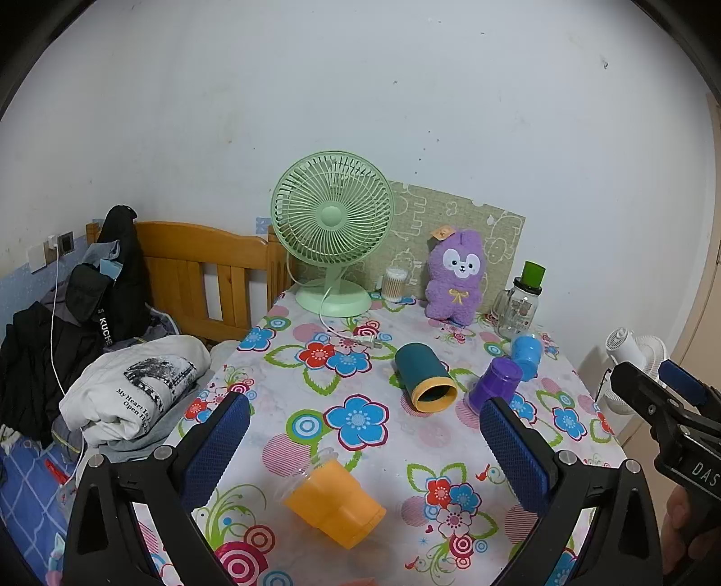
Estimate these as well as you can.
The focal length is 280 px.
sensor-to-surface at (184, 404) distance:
45.8 cm.
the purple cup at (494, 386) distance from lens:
34.8 cm.
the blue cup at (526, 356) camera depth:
44.4 cm.
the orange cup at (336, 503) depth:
18.4 cm.
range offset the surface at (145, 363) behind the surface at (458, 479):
17.0 cm.
